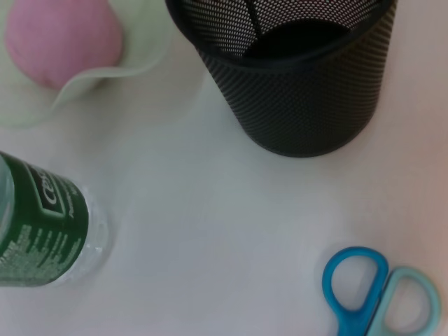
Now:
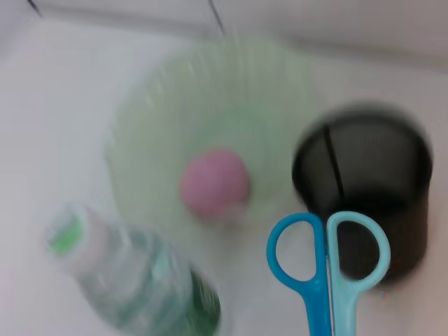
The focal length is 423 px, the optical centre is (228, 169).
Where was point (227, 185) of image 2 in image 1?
[79, 28]
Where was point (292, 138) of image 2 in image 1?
out of view
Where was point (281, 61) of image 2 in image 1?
out of view
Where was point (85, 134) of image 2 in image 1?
out of view
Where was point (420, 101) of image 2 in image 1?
out of view
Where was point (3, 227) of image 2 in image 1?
out of view
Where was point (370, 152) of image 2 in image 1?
out of view
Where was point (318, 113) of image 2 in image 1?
out of view
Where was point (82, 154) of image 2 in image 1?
out of view
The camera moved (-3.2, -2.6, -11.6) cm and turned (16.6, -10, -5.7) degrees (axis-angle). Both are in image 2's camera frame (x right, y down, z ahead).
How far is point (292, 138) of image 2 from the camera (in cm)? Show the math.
Match in image 1: out of view, so can't triangulate
Estimated depth: about 42.0 cm
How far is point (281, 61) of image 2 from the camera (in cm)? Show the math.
Match in image 1: out of view, so can't triangulate
Estimated depth: about 43.7 cm
